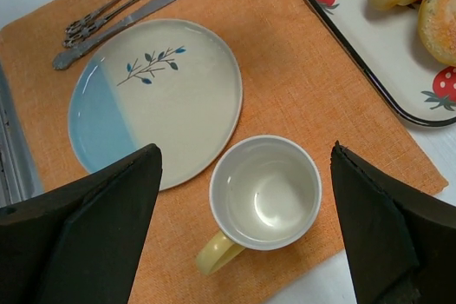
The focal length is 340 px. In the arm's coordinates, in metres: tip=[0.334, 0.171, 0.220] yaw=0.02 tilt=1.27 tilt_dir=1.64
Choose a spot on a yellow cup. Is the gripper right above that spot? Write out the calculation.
Yellow cup: at (266, 181)
Going straight down, the gripper lands at: (283, 205)
Error right in the image ≈ -0.016 m
Error up in the image ≈ 0.022 m
Image right, in the arm's axes = (cos(yaw), sin(yaw)) = (cos(0.02), sin(0.02)) = (1.000, 0.020)
Image up, in the arm's axes = (-sin(yaw), cos(yaw)) = (-0.020, 1.000)
Move = error right · image right + error up · image up = -0.016 · (1.000, 0.020) + 0.022 · (-0.020, 1.000) = (-0.016, 0.022) m
New position = tip + move = (0.334, 0.171) + (-0.016, 0.022) = (0.318, 0.193) m
Length of the move = √((-0.016)² + 0.022²) = 0.027 m
Lined up (within 0.02 m)? 0.027 ≥ 0.02, so no
